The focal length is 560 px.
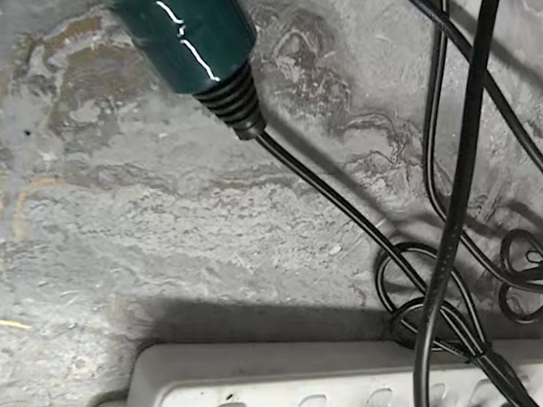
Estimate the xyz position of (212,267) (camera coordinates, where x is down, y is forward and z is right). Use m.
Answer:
(0.025, 0.240, -0.022)

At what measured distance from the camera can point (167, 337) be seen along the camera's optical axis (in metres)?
0.242

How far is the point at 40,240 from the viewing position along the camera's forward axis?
0.684ft

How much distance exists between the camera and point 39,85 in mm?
194

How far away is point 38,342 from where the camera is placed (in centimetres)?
21.9

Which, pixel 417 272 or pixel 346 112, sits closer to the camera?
pixel 346 112

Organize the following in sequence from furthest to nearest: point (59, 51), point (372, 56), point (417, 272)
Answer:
1. point (417, 272)
2. point (372, 56)
3. point (59, 51)

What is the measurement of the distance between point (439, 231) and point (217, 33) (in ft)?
0.544

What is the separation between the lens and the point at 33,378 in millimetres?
222

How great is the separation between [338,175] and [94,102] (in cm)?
9.9

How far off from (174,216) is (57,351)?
0.205 feet

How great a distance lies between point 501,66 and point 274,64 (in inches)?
4.85

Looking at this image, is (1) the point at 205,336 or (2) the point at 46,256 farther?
(1) the point at 205,336

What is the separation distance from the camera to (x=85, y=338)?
226 mm

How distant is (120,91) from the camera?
20.4 centimetres

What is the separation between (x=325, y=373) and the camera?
247 millimetres

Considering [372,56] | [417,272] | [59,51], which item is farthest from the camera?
[417,272]

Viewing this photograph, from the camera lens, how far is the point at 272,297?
257 millimetres

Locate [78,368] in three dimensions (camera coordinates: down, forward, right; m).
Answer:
(0.060, 0.228, -0.071)

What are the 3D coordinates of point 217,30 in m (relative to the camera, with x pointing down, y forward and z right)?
(-0.045, 0.174, -0.013)

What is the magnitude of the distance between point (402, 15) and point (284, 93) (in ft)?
0.199

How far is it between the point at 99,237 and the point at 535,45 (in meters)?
0.223
